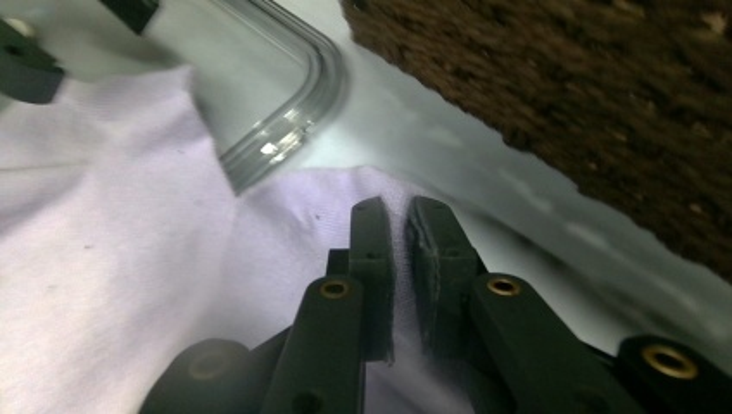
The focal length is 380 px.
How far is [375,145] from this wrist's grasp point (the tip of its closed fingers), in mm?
35

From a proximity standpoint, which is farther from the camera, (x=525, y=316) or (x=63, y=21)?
(x=63, y=21)

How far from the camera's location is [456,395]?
0.266ft

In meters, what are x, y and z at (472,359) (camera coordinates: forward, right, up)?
(0.072, 0.021, -0.029)

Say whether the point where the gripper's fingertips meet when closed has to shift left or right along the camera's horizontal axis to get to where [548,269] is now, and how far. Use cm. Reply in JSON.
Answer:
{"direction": "right", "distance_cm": 4.4}

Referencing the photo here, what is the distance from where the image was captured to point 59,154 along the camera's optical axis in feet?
0.472

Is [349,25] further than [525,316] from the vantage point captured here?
Yes

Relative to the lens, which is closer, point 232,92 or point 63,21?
point 232,92

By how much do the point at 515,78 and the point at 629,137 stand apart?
3.3cm

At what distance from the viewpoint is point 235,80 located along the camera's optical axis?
0.153 metres

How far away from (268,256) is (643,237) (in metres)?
0.106

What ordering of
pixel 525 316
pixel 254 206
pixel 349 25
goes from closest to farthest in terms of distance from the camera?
pixel 525 316, pixel 254 206, pixel 349 25

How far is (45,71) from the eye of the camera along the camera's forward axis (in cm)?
11.0

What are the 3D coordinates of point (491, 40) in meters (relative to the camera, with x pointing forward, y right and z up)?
(0.103, 0.035, 0.046)

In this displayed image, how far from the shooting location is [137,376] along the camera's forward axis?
3.51 inches

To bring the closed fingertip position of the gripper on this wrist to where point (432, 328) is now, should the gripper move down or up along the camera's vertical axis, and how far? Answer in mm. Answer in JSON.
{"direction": "down", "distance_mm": 18}

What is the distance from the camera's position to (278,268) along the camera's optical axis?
95 mm

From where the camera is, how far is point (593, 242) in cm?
10.9

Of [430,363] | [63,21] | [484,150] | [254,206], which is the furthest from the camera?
[63,21]

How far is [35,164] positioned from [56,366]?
81 millimetres

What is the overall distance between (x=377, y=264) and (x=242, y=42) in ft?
0.436

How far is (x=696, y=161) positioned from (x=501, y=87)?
50 millimetres

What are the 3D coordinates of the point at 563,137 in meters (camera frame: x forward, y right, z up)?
(0.106, 0.056, 0.020)

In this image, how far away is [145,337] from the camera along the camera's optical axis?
0.303 ft

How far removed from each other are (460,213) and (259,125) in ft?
0.263

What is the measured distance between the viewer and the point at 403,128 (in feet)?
0.441

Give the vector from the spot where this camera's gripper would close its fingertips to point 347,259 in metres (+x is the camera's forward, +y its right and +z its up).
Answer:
(-0.031, -0.013, -0.005)
